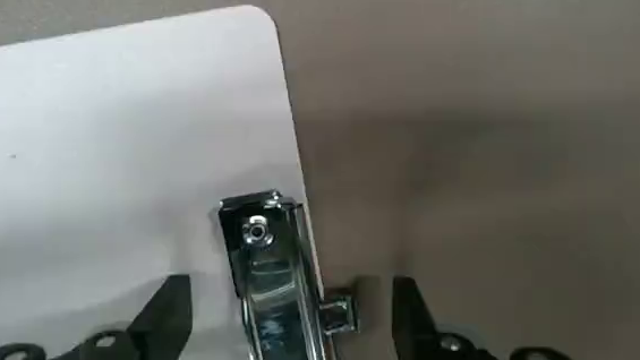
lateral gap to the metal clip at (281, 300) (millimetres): left: 3
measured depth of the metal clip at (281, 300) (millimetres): 147
